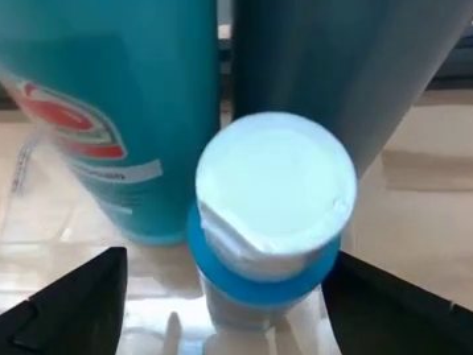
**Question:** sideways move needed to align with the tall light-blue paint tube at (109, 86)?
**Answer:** left by 0.023 meters

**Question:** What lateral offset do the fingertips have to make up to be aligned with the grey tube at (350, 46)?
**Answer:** right by 0.019 meters

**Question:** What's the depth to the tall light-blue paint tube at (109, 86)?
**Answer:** 0.071 meters

